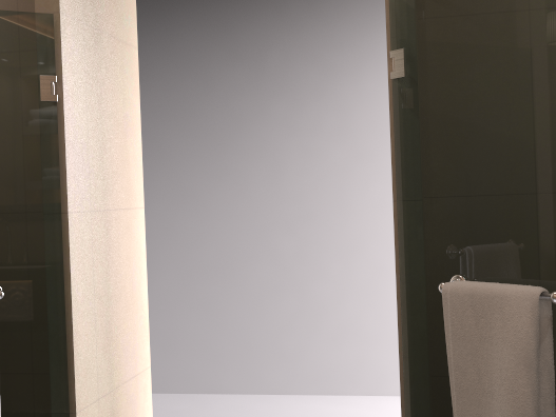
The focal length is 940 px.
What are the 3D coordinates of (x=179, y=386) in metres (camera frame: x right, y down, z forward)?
(-0.60, 1.10, 5.71)

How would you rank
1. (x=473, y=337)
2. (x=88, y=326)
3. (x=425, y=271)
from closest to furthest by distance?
1. (x=473, y=337)
2. (x=88, y=326)
3. (x=425, y=271)

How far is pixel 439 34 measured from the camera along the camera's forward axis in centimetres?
600

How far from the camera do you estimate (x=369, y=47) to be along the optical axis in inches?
216

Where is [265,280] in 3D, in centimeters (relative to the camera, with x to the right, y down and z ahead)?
(-8, 43, 561)

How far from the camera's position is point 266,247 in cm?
560

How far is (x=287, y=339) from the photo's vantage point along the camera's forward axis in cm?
560

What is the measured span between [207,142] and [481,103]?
5.51 feet

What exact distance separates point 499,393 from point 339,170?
10.8 ft

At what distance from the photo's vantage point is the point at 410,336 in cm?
553

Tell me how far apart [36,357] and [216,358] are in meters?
1.23

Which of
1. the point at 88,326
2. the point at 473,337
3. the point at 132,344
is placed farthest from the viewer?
the point at 132,344

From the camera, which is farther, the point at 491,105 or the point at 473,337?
the point at 491,105

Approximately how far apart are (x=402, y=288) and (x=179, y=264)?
4.40 feet

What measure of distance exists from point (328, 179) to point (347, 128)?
0.32m

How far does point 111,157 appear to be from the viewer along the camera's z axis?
332 centimetres

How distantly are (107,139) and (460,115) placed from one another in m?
3.11

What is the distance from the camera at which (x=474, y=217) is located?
571 cm

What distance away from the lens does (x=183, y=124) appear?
18.6ft

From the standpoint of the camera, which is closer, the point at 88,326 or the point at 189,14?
the point at 88,326

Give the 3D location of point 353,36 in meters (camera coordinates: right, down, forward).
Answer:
(0.44, -1.01, 5.50)

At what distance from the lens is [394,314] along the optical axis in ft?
18.0

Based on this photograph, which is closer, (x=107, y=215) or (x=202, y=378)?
(x=107, y=215)
